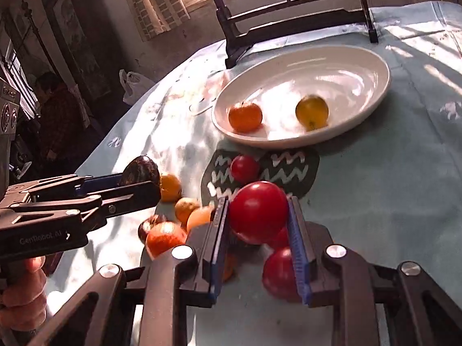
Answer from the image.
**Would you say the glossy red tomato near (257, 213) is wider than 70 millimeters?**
no

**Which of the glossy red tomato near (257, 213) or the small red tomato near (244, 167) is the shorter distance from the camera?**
the glossy red tomato

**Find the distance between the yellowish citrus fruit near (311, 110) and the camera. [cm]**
27.0 centimeters

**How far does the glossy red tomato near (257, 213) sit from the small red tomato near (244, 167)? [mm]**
157 millimeters

